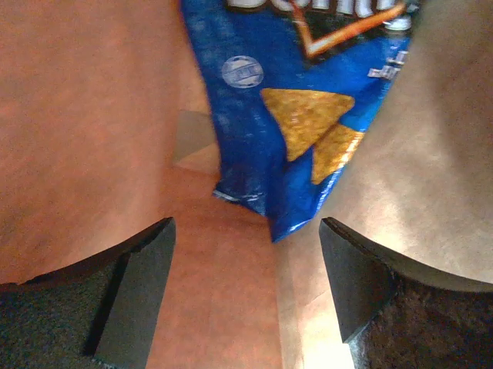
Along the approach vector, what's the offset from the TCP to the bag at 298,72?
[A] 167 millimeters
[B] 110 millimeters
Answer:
B
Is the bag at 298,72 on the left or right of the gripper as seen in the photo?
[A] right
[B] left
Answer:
A
